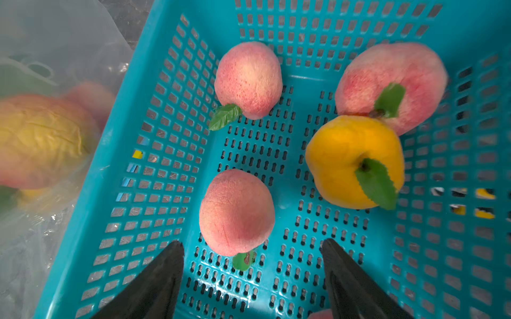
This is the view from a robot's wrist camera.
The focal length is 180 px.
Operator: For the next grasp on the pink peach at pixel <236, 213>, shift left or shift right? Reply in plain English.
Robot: To bring the tool in line with the pink peach at pixel <236, 213>, nudge it left.
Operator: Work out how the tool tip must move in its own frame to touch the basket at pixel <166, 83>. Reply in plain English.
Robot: The fingertips will meet the basket at pixel <166, 83> after a gripper-frame move of 75 mm left, 70 mm up and 100 mm forward.
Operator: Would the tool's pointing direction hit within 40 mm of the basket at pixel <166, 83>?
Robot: nope
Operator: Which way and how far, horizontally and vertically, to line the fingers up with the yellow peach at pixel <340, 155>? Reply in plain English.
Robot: Depth aside, aligning with the yellow peach at pixel <340, 155> needs a move of 68 mm right and 26 mm up.
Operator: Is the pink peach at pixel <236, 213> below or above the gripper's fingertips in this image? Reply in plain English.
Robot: The pink peach at pixel <236, 213> appears above the gripper's fingertips in the image.
